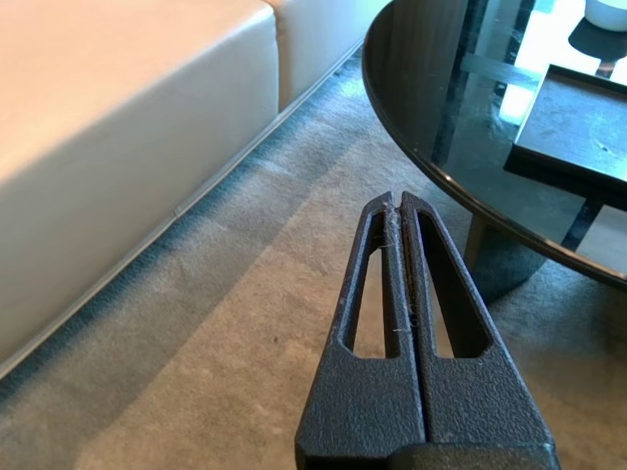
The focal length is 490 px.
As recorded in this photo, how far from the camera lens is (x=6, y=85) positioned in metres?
0.701

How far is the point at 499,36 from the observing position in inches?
32.63

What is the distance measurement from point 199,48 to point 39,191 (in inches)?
13.70

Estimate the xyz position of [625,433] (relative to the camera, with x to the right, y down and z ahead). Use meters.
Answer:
(0.536, 0.343, 0.786)

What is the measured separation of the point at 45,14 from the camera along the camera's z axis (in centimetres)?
85.2

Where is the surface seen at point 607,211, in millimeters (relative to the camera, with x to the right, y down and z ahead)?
(341, -27, 535)

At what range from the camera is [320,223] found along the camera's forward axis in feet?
3.749

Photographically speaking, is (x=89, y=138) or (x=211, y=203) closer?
(x=89, y=138)

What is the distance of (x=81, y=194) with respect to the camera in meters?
0.709

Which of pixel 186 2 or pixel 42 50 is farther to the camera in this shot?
pixel 186 2

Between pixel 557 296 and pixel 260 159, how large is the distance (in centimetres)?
79.4

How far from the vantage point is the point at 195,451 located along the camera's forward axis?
2.588 ft

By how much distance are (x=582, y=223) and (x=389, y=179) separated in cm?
73.6

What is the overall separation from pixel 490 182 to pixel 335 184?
684 millimetres

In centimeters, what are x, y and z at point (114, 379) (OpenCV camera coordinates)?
(-34.2, 25.1, 87.2)

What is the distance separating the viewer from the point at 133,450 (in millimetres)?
792

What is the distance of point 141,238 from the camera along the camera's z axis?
890mm

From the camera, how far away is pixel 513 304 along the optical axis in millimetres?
974

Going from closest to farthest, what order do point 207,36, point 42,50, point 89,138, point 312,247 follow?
point 89,138 < point 42,50 < point 207,36 < point 312,247

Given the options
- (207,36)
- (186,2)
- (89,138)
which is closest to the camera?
(89,138)

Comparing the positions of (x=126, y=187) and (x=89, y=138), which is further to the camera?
(x=126, y=187)

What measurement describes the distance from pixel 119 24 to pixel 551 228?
75.9 centimetres

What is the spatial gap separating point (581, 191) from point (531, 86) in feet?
0.785
